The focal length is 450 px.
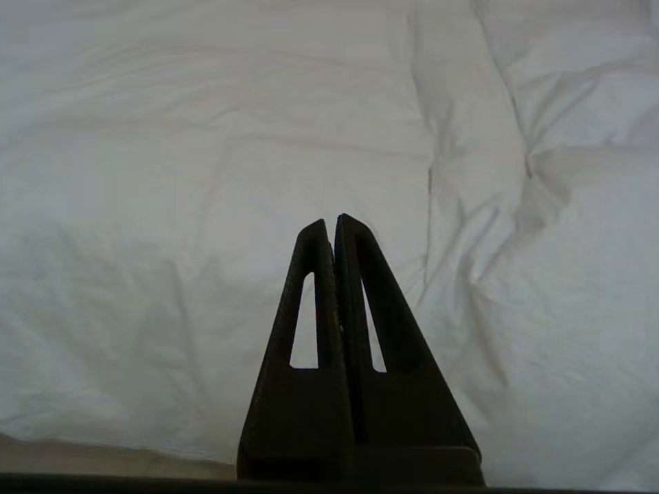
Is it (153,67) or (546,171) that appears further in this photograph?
(153,67)

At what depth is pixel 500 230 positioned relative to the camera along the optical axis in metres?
0.571

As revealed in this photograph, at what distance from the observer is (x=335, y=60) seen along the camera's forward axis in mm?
834

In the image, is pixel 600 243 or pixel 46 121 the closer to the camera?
pixel 600 243

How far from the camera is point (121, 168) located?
0.565m

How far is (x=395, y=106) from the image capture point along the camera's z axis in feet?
2.485

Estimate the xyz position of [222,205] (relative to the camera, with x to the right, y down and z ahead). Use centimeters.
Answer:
(-13.6, -5.3, 56.2)

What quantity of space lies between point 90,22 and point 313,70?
43.4cm

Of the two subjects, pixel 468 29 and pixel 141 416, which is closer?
pixel 141 416

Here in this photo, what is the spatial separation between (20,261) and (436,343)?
0.521 metres

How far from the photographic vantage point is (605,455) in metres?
0.538

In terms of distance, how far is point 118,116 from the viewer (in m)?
0.631

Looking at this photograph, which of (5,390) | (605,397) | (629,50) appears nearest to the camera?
(605,397)

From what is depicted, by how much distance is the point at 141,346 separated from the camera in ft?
1.845

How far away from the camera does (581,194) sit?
1.831ft

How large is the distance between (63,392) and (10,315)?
12.4 centimetres

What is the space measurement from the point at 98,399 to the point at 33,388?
3.37 inches

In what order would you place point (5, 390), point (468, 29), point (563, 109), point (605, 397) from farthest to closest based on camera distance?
point (468, 29), point (563, 109), point (5, 390), point (605, 397)

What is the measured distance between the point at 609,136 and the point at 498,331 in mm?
359

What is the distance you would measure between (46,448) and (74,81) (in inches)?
28.41

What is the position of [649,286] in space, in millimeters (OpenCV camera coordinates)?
(352, 44, 521)

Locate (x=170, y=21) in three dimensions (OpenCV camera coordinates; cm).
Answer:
(-30.9, -43.9, 85.2)

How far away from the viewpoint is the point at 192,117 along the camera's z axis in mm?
654
